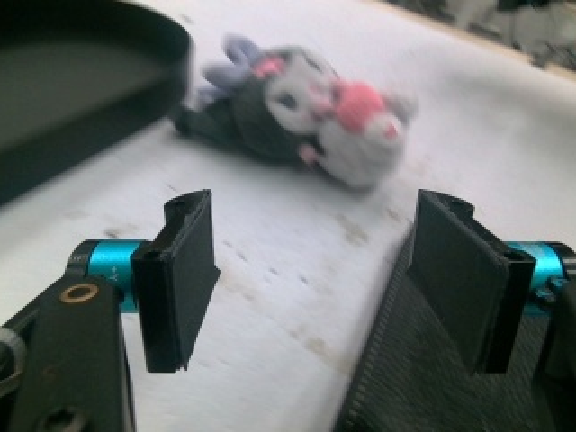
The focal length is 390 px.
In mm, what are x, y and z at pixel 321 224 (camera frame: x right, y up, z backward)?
(17, -4, -206)

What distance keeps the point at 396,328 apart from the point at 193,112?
0.161 meters

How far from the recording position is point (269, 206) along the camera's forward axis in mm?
208

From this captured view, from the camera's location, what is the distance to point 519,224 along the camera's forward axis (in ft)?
0.787

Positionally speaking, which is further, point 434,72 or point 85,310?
point 434,72

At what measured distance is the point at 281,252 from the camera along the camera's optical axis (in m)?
0.187

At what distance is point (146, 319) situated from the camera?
7.5cm

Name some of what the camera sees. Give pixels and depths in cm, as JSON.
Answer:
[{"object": "doll", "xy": [306, 112], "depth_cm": 20.5}, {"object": "tray", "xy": [33, 116], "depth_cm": 22.3}, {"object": "wallet", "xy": [400, 378], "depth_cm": 14.5}]

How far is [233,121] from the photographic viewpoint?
0.708 feet

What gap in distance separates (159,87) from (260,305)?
143 millimetres

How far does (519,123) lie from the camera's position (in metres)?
0.344

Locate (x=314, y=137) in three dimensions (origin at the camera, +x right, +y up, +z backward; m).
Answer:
(0.014, 0.042, -0.211)

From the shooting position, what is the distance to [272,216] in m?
0.203

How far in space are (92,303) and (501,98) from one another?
41.2 centimetres

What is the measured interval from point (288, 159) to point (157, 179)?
2.88 inches

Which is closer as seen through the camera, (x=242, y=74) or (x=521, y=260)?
(x=521, y=260)

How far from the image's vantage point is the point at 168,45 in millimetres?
289

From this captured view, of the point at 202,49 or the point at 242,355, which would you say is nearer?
the point at 242,355
